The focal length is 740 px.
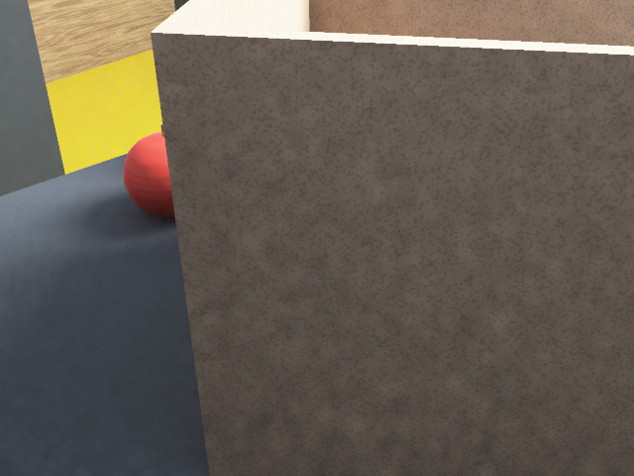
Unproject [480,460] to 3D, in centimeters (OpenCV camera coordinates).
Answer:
(7.4, 10.0, 32.9)

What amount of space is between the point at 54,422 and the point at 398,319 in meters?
0.211

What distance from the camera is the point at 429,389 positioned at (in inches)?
12.26

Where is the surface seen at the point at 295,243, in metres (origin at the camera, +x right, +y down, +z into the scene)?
(-0.008, 0.002, 0.283)

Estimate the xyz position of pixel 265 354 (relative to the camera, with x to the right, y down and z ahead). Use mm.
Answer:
(-22, 50, 316)

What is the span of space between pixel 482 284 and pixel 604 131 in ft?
0.240

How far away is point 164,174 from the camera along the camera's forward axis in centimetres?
54.1

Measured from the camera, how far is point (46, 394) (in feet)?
1.366

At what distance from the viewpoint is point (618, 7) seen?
0.454 m

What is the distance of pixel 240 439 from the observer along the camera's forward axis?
0.347 metres

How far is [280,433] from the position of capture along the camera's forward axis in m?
0.340

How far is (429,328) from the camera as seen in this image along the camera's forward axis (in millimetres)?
294

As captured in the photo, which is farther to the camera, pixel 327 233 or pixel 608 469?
pixel 608 469

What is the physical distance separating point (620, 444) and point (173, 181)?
21.6cm

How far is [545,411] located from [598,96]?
140 millimetres

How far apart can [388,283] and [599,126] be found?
0.318 feet

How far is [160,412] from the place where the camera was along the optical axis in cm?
40.3

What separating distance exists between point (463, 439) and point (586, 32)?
28.3 cm

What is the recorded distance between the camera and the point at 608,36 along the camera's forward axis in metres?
0.464
